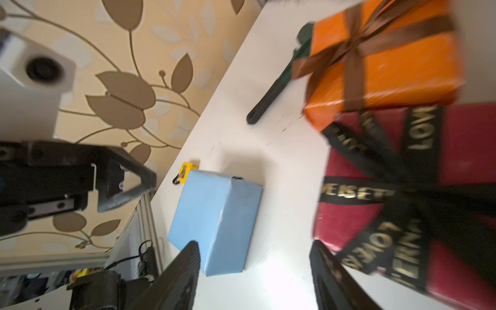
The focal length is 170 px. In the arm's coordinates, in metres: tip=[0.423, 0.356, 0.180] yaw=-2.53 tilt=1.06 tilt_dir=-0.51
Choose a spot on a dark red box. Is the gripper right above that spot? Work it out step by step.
Dark red box: pixel (348, 221)
Where the gripper would land: (335, 245)
Gap right in the image ~ 0.033 m
Gap up in the image ~ 0.019 m
Image right, in the arm's axes = (cos(yaw), sin(yaw)) = (cos(-2.53), sin(-2.53)) = (-0.819, -0.574)
Image up, in the arm's axes = (-sin(yaw), cos(yaw)) = (0.574, -0.819)
Move = gap right * image right + gap up * image up = 0.033 * (-0.819, -0.574) + 0.019 * (0.574, -0.819) = (-0.016, -0.035) m
New position = tip + move = (0.423, 0.356) + (-0.016, -0.035) = (0.407, 0.321) m
Length of the move = sqrt((-0.016)**2 + (-0.035)**2) = 0.038 m
Lined up (within 0.02 m)? 0.038 >= 0.02, so no
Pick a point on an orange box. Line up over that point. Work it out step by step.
Orange box: pixel (414, 74)
Where the gripper would land: (335, 245)
Gap right in the image ~ 0.110 m
Gap up in the image ~ 0.131 m
Image right, in the arm's axes = (cos(yaw), sin(yaw)) = (cos(-2.53), sin(-2.53)) = (-0.819, -0.574)
Image up, in the arm's axes = (-sin(yaw), cos(yaw)) = (0.574, -0.819)
Move = gap right * image right + gap up * image up = 0.110 * (-0.819, -0.574) + 0.131 * (0.574, -0.819) = (-0.015, -0.170) m
New position = tip + move = (0.423, 0.356) + (-0.015, -0.170) = (0.408, 0.186) m
Length of the move = sqrt((-0.015)**2 + (-0.170)**2) = 0.171 m
Lined up already (within 0.02 m)? 0.171 >= 0.02, so no
